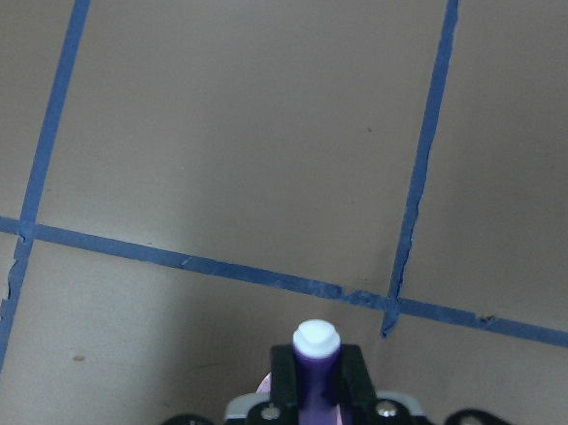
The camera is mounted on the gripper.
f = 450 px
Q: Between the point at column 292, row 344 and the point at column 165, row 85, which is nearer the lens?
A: the point at column 292, row 344
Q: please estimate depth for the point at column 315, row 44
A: 30.4 centimetres
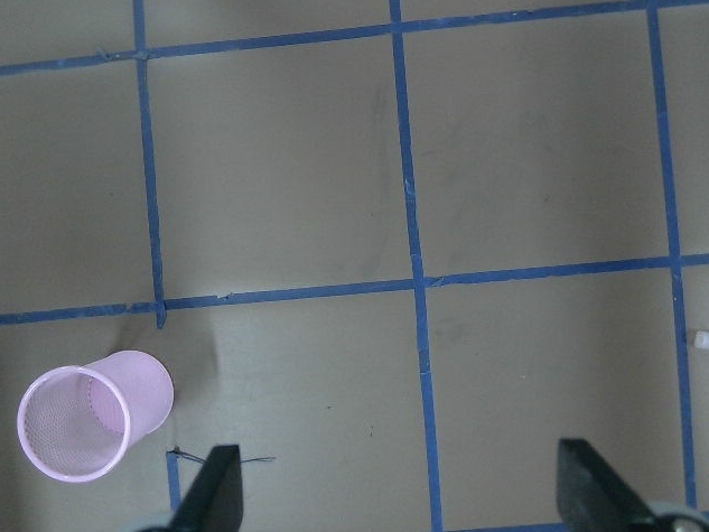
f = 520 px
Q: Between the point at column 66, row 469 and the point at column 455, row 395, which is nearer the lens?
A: the point at column 66, row 469
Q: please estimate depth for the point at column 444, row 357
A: 48.9 centimetres
